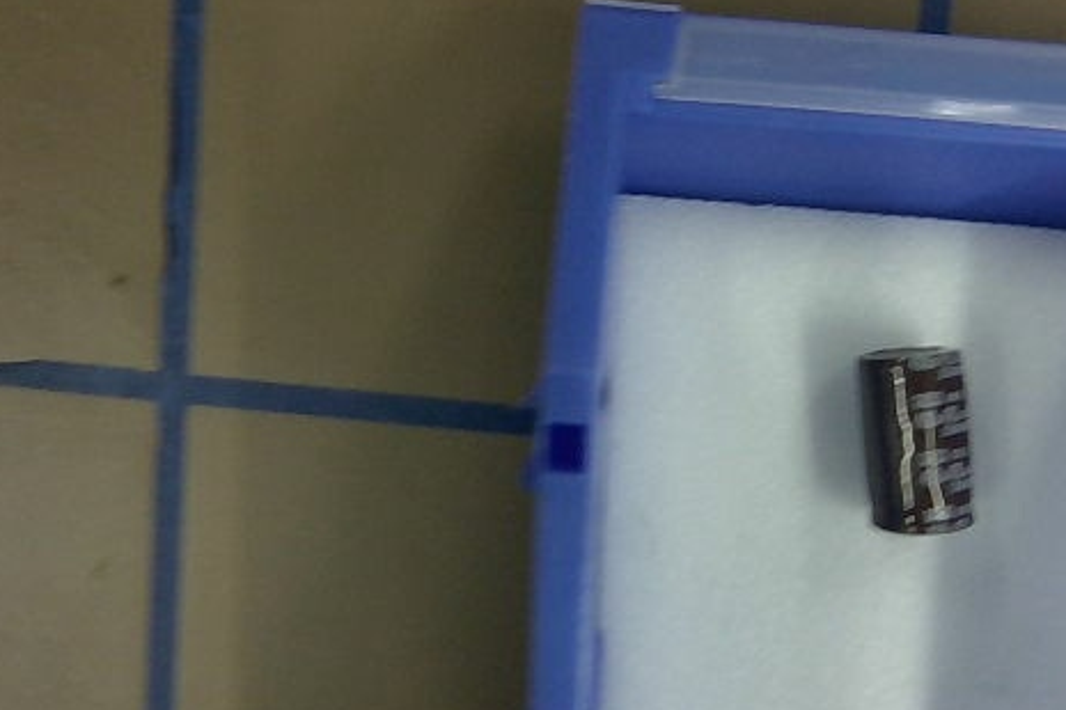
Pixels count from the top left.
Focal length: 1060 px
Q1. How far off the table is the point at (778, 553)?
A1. 0.6 inches.

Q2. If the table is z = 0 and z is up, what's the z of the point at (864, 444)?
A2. 0.8 inches.

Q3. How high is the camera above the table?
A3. 13.1 inches.

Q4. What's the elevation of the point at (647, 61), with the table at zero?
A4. 2.4 inches.

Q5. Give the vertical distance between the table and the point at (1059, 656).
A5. 0.7 inches.

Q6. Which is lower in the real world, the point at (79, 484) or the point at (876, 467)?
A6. The point at (79, 484).

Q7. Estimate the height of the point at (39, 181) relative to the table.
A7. 0.0 inches.

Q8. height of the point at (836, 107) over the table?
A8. 2.5 inches.

